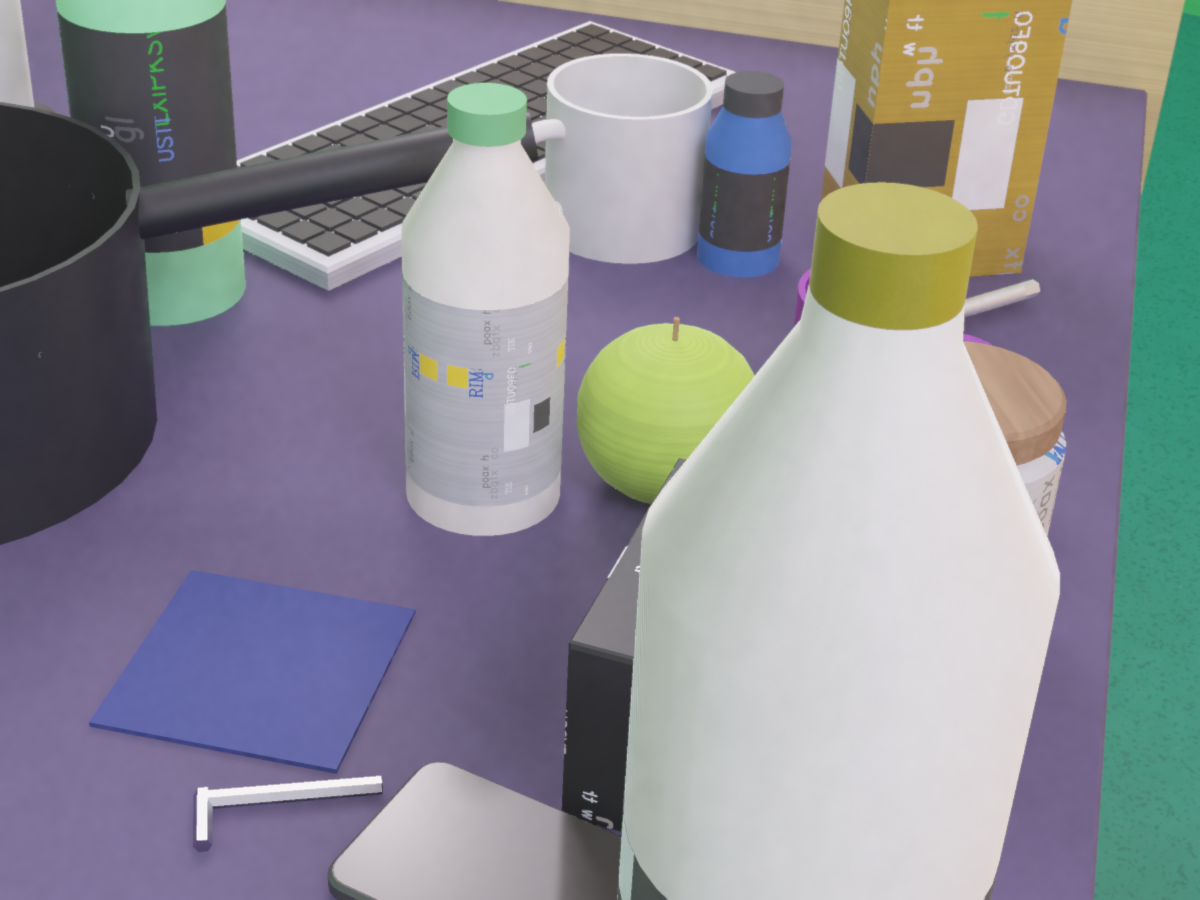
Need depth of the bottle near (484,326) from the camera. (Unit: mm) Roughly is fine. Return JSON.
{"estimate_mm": 731}
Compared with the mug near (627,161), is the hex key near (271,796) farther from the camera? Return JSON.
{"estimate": false}
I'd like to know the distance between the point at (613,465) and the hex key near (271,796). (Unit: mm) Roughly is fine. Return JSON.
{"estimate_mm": 210}
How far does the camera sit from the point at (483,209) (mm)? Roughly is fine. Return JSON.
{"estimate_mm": 715}
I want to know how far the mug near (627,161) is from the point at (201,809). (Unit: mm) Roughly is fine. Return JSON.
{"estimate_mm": 445}
